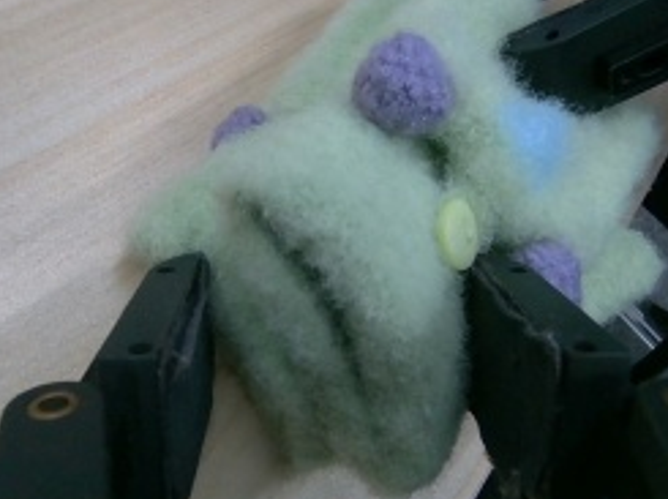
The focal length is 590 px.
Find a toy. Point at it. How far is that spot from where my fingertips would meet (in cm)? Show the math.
Where the fingertips would meet: pixel (345, 290), depth: about 11.2 cm
Toy: pixel (402, 167), depth: about 8.7 cm
Ahead = object depth - fingertip depth = 8.7 - 11.2 = -2.5 cm
Right of the fingertips: about 0.6 cm
Down from the fingertips: about -2.0 cm
Straight-line distance = sqrt(ahead^2 + right^2 + down^2) = sqrt((-2.5)^2 + 0.6^2 + (-2.0)^2) = 3.3 cm
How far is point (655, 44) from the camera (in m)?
0.101
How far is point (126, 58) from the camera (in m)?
0.128
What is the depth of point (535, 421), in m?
0.068
